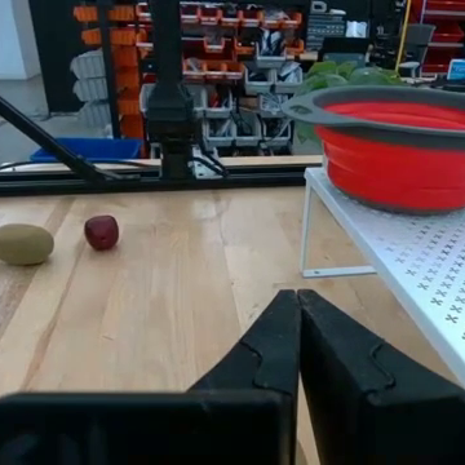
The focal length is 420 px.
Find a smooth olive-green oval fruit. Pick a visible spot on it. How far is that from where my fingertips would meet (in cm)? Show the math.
Where the fingertips would meet: at (293, 305), depth ≈ 10.9 cm
Smooth olive-green oval fruit: at (21, 240), depth ≈ 50.1 cm
Forward = object depth - fingertip depth = 50.1 - 10.9 = 39.2 cm
Right of the fingertips ≈ -29.2 cm
Down from the fingertips ≈ -1.1 cm
Total distance = sqrt(forward^2 + right^2 + down^2) = sqrt(39.2^2 + (-29.2)^2 + (-1.1)^2) = 48.9 cm
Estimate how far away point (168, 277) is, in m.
0.51
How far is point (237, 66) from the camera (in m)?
2.30
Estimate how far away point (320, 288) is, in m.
0.49
